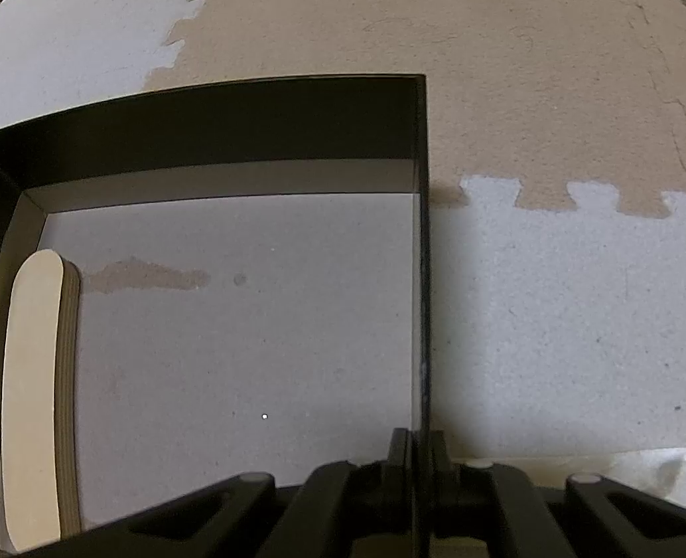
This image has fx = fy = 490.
How far from the camera would you say the foam mat seen at (575, 92) is? 221 millimeters
How far from the camera would you say the black box seen at (197, 125) is? 164 millimeters
How far from the camera would you say pixel (477, 491) is? 87 millimeters
